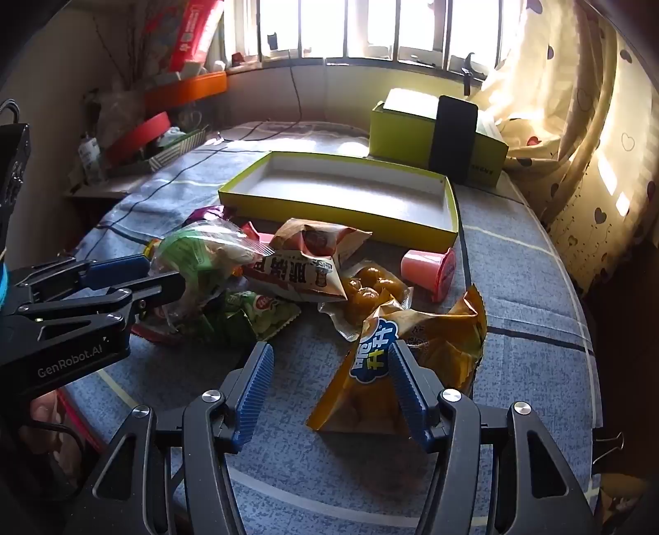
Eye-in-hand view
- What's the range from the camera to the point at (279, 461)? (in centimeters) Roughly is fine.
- 12 cm from the camera.
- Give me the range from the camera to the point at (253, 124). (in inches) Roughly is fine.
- 23 in from the camera.
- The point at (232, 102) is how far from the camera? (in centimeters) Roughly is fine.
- Somewhere near 66 cm.
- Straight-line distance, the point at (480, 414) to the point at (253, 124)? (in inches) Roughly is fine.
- I get 30 in.
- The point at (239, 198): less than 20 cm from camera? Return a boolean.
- False
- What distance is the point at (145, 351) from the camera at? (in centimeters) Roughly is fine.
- I'd say 17 cm.
